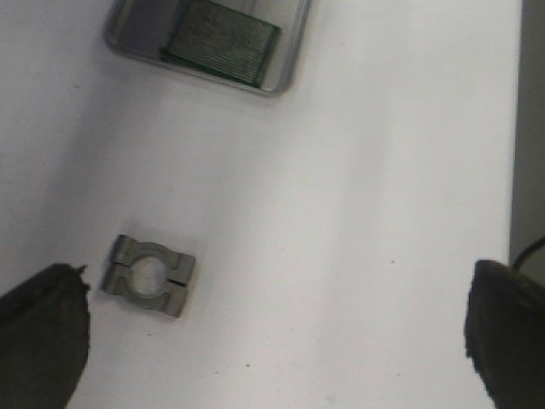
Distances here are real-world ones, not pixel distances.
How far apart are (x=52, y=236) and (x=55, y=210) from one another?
17 millimetres

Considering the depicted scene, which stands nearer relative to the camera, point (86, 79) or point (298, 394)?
point (298, 394)

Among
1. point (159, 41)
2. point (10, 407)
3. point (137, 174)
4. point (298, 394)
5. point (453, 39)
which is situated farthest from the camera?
point (453, 39)

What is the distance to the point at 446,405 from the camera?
343mm

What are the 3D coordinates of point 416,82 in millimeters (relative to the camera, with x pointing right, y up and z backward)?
(114, 97, -412)

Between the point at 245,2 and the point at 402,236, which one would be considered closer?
the point at 402,236

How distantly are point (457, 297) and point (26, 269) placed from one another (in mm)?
283

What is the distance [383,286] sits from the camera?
1.183ft

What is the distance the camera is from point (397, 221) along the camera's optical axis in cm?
37.6

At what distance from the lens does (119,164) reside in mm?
363

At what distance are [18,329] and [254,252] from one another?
282 mm

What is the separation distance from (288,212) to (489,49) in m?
0.222

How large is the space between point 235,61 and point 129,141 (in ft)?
0.327

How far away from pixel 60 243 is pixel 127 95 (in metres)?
0.115

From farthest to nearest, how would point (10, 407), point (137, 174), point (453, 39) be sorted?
point (453, 39)
point (137, 174)
point (10, 407)

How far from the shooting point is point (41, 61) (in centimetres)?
37.8

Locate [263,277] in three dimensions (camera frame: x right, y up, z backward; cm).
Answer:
(-0.6, -4.8, -35.2)

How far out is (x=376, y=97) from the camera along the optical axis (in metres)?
0.404

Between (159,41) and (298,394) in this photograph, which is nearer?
(298,394)

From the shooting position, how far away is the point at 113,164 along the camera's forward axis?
36.2 centimetres

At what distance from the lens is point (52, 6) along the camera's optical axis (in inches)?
15.44

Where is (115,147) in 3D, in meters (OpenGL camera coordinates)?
(-0.110, 0.040, -0.366)

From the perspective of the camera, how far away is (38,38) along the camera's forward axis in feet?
1.258
